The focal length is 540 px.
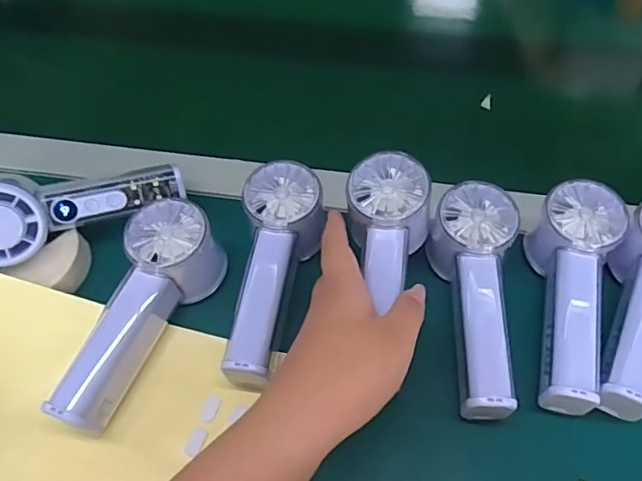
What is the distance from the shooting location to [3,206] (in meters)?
0.379

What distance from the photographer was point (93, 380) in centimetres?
32.8

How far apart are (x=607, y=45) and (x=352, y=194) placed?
1.166 meters

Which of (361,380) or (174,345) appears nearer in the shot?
(361,380)

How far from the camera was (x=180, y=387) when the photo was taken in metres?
0.389

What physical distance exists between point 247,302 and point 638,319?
24.9 cm

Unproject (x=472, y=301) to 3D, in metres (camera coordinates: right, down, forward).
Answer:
(0.098, 0.040, 0.345)

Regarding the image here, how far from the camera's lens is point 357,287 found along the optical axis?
310mm

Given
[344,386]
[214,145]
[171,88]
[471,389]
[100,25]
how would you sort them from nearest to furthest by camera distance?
1. [344,386]
2. [471,389]
3. [100,25]
4. [171,88]
5. [214,145]

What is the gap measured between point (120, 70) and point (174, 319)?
1.067 metres

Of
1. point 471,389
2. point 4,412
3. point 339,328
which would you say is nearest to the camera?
point 339,328

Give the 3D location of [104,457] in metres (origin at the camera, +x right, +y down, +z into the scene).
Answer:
(-0.150, 0.151, 0.386)

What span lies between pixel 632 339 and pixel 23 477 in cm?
39.6

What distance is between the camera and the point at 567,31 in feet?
4.132

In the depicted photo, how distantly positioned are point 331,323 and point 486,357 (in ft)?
0.342

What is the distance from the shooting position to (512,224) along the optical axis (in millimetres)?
361

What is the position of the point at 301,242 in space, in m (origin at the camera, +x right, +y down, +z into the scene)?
(-0.014, 0.002, 0.385)

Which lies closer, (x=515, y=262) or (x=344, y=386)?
(x=344, y=386)

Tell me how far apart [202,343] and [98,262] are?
0.360 ft

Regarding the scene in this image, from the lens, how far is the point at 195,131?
1.439m

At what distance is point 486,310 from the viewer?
1.113 feet

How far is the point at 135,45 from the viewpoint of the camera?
1.188 metres

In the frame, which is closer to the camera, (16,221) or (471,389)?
(471,389)
